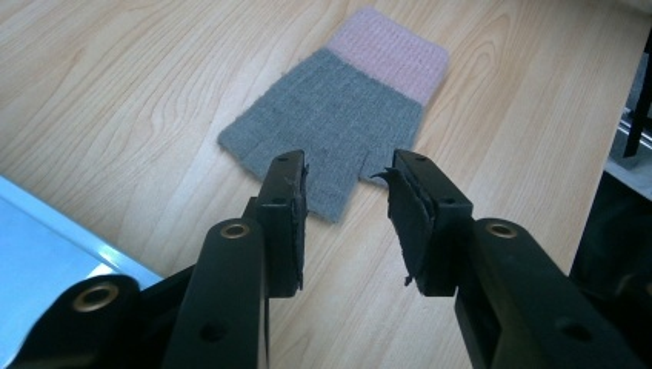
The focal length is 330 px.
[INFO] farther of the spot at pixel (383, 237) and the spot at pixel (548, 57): The spot at pixel (548, 57).
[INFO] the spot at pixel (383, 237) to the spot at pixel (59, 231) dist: 0.16 metres.
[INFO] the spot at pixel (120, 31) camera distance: 0.23 metres.
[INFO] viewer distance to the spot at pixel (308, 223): 0.20 metres.
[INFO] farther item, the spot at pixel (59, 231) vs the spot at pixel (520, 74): The spot at pixel (520, 74).
